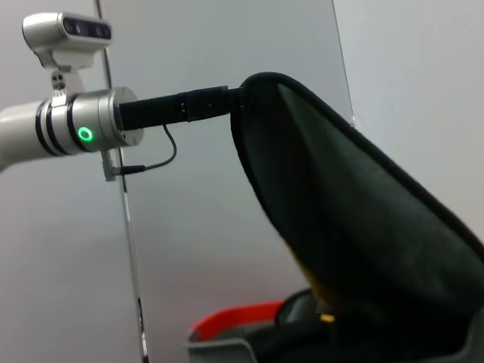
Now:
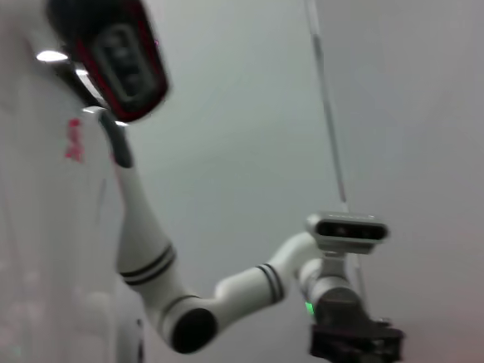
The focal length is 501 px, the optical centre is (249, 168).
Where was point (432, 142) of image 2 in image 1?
[213, 61]
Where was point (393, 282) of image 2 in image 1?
[157, 211]
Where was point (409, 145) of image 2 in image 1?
[188, 62]
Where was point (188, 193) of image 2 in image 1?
out of view
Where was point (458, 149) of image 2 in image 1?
[238, 71]
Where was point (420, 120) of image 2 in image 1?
[201, 36]
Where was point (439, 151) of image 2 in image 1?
[219, 72]
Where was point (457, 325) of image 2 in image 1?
[221, 254]
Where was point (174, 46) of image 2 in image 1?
out of view
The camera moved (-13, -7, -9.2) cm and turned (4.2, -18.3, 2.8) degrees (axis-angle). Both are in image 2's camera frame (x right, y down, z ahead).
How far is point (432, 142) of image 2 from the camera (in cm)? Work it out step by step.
Match in image 1: (213, 61)
Lens distortion: small
With the camera's turn undone = (213, 61) rotated by (-4.2, 18.3, -2.8) degrees = (371, 95)
Parallax in x = 371 − 432 = -61 px
Pixels from centre = 371 − 249 = 122 px
Depth = (focal length × move right − pixels from centre × move ahead) / parallax = (501 × (-13) − 122 × (-9.2)) / (-61) = (-6513 − (-1122.4)) / (-61) = -5390.6 / (-61) = 88.4 cm
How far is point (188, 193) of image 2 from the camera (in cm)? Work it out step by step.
Match in image 1: out of view, so can't triangulate
Estimated depth ≈ 92.8 cm
